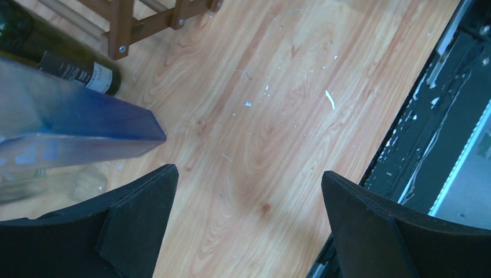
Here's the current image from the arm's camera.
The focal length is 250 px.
In this image, the bottle at [36, 44] sits on the gripper's left.
The remaining forward travel before the fingers are even with the bottle at [36, 44] is 5.6 in.
